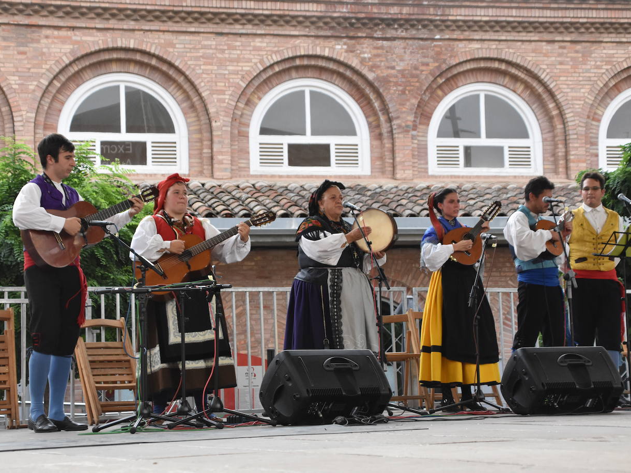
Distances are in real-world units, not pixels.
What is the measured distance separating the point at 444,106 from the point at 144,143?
16.4ft

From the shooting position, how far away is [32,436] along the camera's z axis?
555 centimetres

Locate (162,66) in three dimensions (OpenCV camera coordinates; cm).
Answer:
(-243, -268, 1485)

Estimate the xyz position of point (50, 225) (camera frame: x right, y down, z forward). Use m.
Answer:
(-1.64, -0.07, 5.83)

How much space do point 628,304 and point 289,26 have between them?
25.0 feet

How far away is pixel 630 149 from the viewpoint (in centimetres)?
1004

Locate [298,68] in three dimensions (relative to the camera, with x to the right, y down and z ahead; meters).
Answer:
(-0.28, -2.75, 15.32)

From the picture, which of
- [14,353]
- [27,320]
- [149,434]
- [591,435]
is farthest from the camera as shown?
[27,320]

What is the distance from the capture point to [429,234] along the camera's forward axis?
23.4 feet

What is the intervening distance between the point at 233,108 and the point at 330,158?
1.78 m

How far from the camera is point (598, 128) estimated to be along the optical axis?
15.8m

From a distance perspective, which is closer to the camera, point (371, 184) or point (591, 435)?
point (591, 435)

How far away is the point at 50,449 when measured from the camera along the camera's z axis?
4347mm

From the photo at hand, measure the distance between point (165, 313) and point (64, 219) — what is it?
891 millimetres

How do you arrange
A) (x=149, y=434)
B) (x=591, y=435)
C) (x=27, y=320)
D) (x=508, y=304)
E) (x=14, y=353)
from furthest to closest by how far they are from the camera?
(x=508, y=304) → (x=27, y=320) → (x=14, y=353) → (x=149, y=434) → (x=591, y=435)

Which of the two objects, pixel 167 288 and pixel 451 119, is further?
pixel 451 119

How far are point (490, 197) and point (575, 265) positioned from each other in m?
7.25

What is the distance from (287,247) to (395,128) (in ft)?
9.38

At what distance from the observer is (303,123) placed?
1542 cm

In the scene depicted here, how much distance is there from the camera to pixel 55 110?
47.7 ft

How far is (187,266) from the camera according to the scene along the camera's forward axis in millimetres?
6127

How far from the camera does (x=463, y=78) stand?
51.5ft

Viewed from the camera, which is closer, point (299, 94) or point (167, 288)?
point (167, 288)
